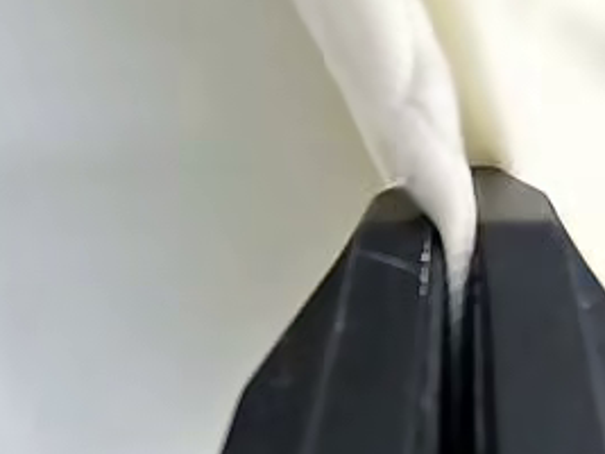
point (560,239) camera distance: 6.5 centimeters.
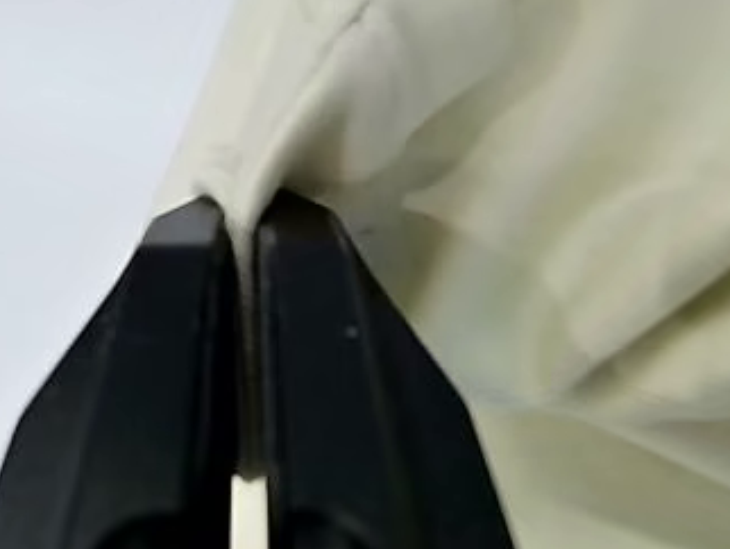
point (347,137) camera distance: 8.0 centimeters.
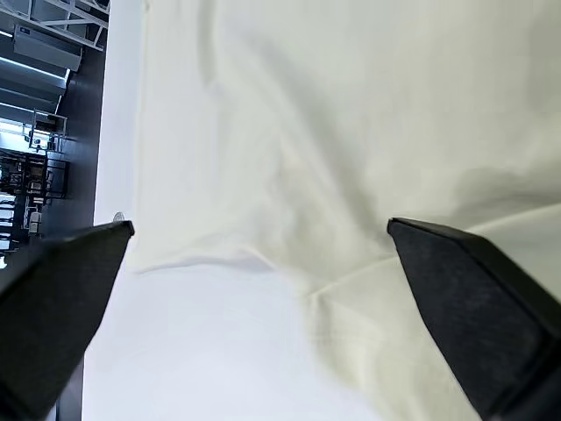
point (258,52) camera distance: 19.6 centimeters.
